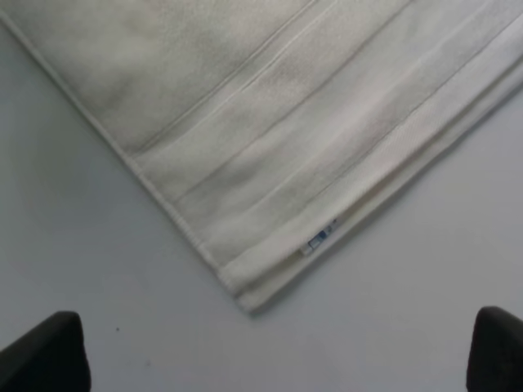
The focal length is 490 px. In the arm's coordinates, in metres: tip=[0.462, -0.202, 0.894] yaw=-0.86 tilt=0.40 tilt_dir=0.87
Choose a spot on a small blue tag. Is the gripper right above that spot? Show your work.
Small blue tag: pixel (318, 240)
Where the gripper would land: (286, 254)
Gap right in the image: about 0.018 m
Gap up in the image: about 0.008 m
Image right, in the arm's axes = (cos(yaw), sin(yaw)) = (cos(-0.86), sin(-0.86)) = (0.652, -0.758)
Image up, in the arm's axes = (-sin(yaw), cos(yaw)) = (0.758, 0.652)
Move = gap right * image right + gap up * image up = 0.018 * (0.652, -0.758) + 0.008 * (0.758, 0.652) = (0.018, -0.008) m
Goal = tip + move = (0.462, -0.202) + (0.018, -0.008) = (0.480, -0.210) m
Length of the move = sqrt(0.018^2 + (-0.008)^2) = 0.01970 m
Lined up (within 0.02 m)? 0.01970 < 0.02, so yes
